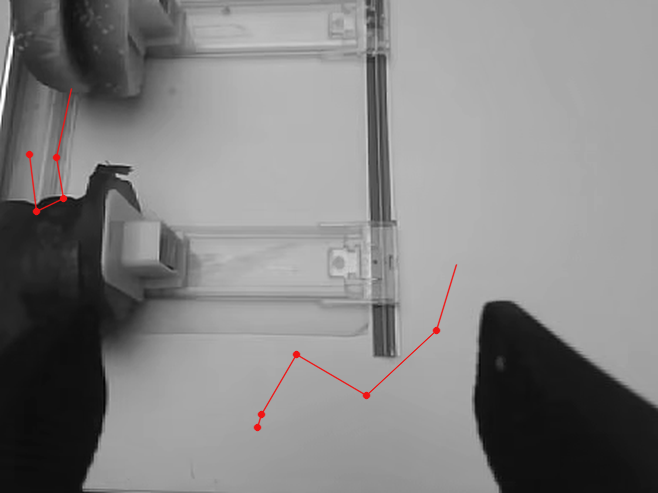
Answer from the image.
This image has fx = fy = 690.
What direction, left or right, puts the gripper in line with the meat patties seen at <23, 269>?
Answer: Left
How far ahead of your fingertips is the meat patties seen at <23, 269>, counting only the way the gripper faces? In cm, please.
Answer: Around 14.5 centimetres
